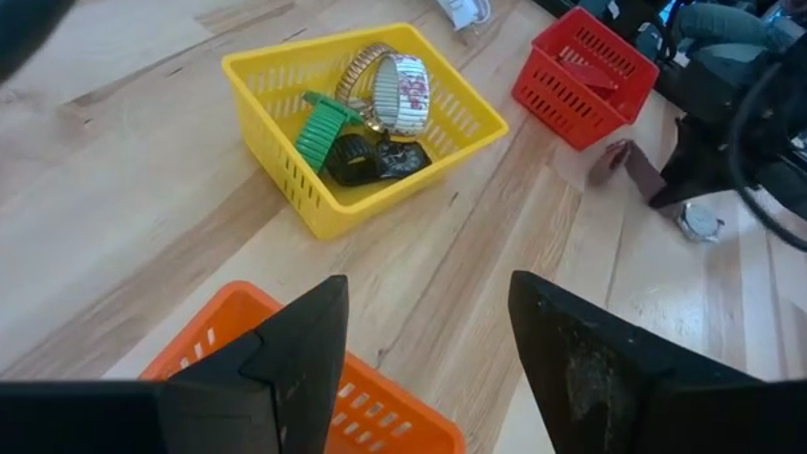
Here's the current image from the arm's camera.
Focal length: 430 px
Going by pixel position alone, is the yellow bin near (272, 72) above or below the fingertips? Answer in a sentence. In the photo, the yellow bin near (272, 72) is above the fingertips.
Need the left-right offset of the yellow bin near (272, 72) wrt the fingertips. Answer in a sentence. To line the gripper up with the yellow bin near (272, 72), it needs to move 84 mm left.
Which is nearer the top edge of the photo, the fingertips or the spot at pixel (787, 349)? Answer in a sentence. The fingertips are closer to the top edge than the spot at pixel (787, 349).
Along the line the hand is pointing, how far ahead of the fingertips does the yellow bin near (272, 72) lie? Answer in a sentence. Counting only the direction the gripper points, the yellow bin near (272, 72) is ahead of the jaw tips by 174 mm.
